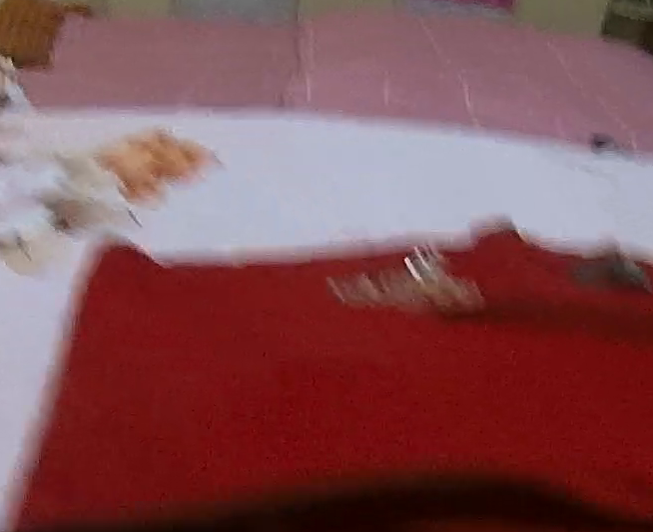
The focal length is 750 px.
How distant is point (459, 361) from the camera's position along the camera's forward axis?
23.1 cm

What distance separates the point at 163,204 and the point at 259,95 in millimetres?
1096

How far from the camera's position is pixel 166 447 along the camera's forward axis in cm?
18.7

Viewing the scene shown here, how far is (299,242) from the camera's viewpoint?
338mm

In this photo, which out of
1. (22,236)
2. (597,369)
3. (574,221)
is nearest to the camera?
(597,369)

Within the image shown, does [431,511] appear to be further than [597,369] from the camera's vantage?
No

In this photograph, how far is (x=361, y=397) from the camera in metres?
0.20

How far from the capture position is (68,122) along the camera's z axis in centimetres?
45.7

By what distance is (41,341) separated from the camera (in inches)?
10.45

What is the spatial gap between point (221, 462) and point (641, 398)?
0.13m

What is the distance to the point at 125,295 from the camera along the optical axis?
255 mm

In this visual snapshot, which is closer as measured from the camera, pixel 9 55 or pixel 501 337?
pixel 501 337

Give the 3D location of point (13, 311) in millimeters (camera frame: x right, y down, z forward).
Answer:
(-125, 13, 281)

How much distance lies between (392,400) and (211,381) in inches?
2.11

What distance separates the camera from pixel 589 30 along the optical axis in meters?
2.56

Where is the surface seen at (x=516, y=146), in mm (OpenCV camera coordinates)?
(119, -80, 468)

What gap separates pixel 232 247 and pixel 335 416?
0.15 meters

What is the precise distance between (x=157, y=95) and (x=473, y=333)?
1.31m

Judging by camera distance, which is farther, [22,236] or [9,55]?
[9,55]

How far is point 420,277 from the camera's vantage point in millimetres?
306

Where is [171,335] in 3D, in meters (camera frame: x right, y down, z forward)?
(-0.052, 0.022, 0.244)

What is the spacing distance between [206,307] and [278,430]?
89 millimetres

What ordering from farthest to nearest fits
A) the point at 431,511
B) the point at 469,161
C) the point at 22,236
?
the point at 469,161
the point at 22,236
the point at 431,511
